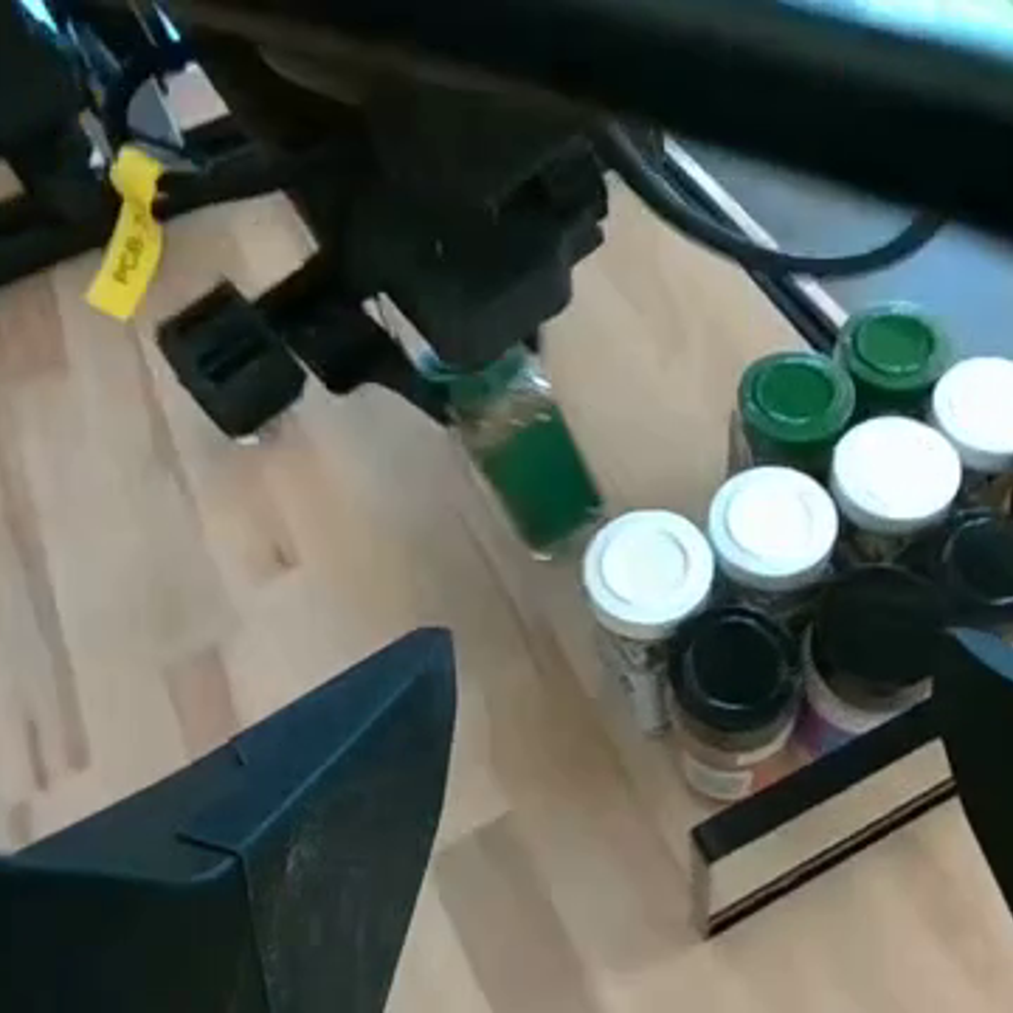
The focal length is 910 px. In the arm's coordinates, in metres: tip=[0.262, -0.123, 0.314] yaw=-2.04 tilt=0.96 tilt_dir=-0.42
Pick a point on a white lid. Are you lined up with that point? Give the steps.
White lid: at (775, 524)
Where the gripper would land, going straight down: (695, 995)
Gap right in the picture ≈ 0.034 m
Gap up in the picture ≈ 0.130 m
Picture right, in the arm's axes = (cos(yaw), sin(yaw)) = (cos(-2.04), sin(-2.04)) = (-0.452, -0.892)
Picture up, in the arm's axes = (-sin(yaw), cos(yaw)) = (0.892, -0.452)
Move = gap right · picture right + gap up · picture up = 0.034 · (-0.452, -0.892) + 0.130 · (0.892, -0.452) = (0.101, -0.089) m
New position = tip + move = (0.262, -0.123) + (0.101, -0.089) = (0.363, -0.212) m
Length of the move = √(0.101² + (-0.089)²) = 0.135 m
Lined up (within 0.02 m)? 0.135 ≥ 0.02, so no
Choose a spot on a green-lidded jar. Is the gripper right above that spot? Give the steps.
Green-lidded jar: at (794, 398)
Where the gripper would land, going straight down: (695, 995)
Gap right in the picture ≈ 0.047 m
Gap up in the picture ≈ 0.186 m
Picture right, in the arm's axes = (cos(yaw), sin(yaw)) = (cos(-2.04), sin(-2.04)) = (-0.452, -0.892)
Picture up, in the arm's axes = (-sin(yaw), cos(yaw)) = (0.892, -0.452)
Move = gap right · picture right + gap up · picture up = 0.047 · (-0.452, -0.892) + 0.186 · (0.892, -0.452) = (0.145, -0.126) m
New position = tip + move = (0.262, -0.123) + (0.145, -0.126) = (0.407, -0.249) m
Length of the move = √(0.145² + (-0.126)²) = 0.192 m
Lined up (within 0.02 m)? 0.192 ≥ 0.02, so no
